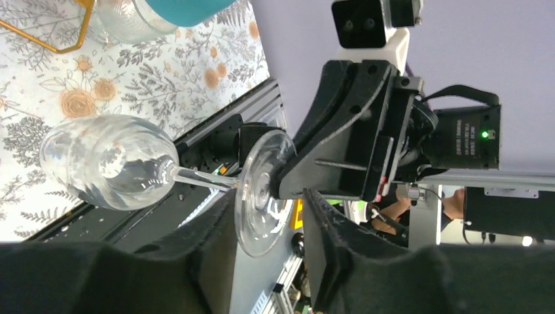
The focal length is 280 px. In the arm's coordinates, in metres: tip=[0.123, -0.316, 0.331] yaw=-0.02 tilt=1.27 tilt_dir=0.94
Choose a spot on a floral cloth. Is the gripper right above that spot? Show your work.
Floral cloth: at (166, 80)
Spot straight below the gripper: (264, 194)
Offset right in the picture ≈ 0.192 m (measured parallel to the ground, though from here the point appears left of the landing spot)
Offset up in the picture ≈ 0.162 m
Picture right, in the arm's axes = (cos(yaw), sin(yaw)) = (cos(-0.02), sin(-0.02)) = (1.000, -0.020)
Picture up, in the arm's axes = (-sin(yaw), cos(yaw)) = (0.020, 1.000)
Move = offset right · picture right + offset up · picture up = 0.192 · (1.000, -0.020) + 0.162 · (0.020, 1.000) = (0.195, 0.158) m
Target = tip + move = (0.123, -0.316) + (0.195, 0.158) = (0.318, -0.158) m
Length of the move = √(0.195² + 0.158²) = 0.251 m
Lined up (within 0.02 m)? 0.251 ≥ 0.02, so no
